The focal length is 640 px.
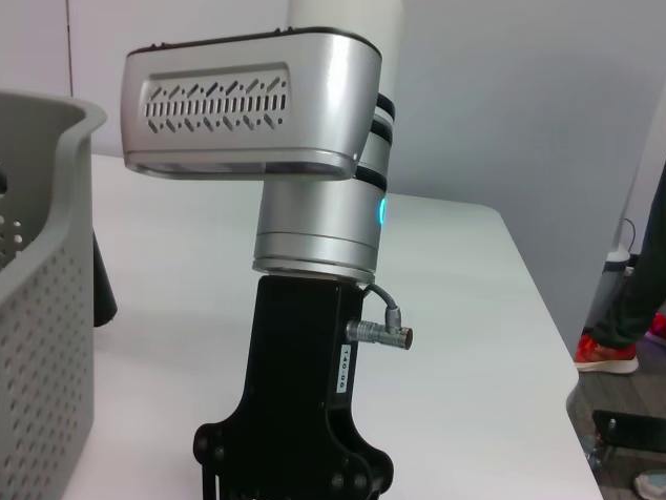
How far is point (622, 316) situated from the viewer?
1.804 metres

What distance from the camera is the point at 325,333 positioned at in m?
0.252

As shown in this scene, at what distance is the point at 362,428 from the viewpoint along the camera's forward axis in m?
0.413

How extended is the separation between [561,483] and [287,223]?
10.11 inches

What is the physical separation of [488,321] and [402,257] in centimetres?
13.3

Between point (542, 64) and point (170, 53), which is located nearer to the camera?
point (170, 53)

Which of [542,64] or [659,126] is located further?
[659,126]

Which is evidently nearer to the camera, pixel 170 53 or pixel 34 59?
pixel 170 53

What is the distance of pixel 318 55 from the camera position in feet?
0.716

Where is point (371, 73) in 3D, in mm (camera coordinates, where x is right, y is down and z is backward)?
(14, -63, -229)

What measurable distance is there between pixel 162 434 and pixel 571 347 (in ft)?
2.515

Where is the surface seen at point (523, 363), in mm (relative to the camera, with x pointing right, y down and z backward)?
(150, 90, -509)

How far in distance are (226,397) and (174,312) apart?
0.117 meters

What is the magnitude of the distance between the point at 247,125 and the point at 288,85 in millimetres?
20

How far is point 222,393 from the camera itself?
16.83 inches

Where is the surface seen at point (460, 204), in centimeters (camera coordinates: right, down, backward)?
(16.9, -6.1, -85.2)

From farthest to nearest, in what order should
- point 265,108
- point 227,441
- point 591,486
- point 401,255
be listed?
point 401,255 → point 591,486 → point 227,441 → point 265,108

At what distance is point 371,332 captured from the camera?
263mm

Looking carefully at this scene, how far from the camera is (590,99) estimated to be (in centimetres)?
83.1

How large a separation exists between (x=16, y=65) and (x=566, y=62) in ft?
2.290

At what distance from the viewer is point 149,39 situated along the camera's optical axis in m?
0.811

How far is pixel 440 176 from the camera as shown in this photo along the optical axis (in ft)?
2.881

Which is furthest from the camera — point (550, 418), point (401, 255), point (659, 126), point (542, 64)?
point (659, 126)
